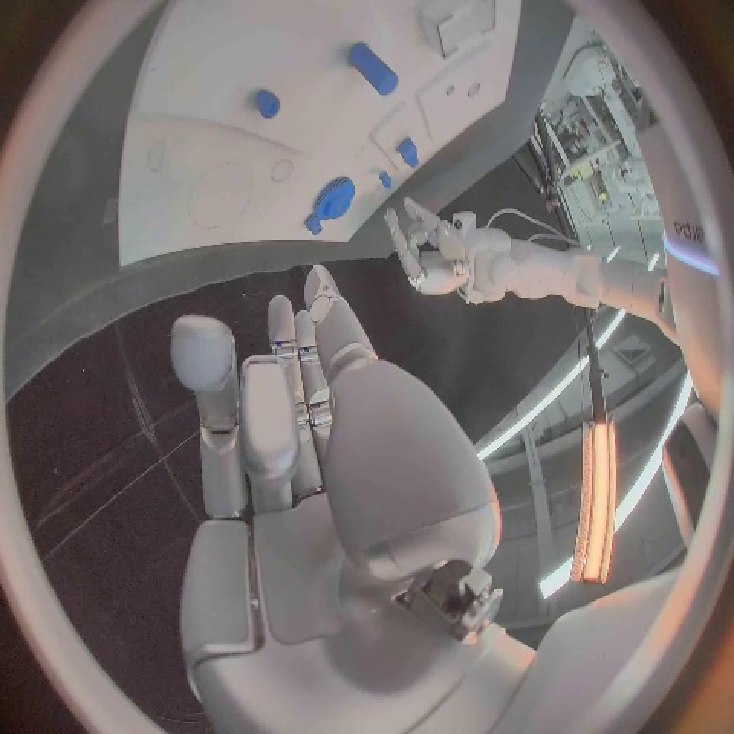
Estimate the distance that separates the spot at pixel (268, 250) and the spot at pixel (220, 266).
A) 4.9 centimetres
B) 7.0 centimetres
B) 7.0 centimetres
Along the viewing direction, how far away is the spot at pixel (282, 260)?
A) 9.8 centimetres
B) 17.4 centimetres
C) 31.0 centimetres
C) 31.0 centimetres
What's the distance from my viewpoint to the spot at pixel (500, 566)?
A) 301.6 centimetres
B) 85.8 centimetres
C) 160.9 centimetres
C) 160.9 centimetres
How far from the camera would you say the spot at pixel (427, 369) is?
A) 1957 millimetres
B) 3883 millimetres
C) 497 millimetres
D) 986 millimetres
D) 986 millimetres
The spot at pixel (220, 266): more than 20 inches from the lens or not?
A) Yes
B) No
B) No
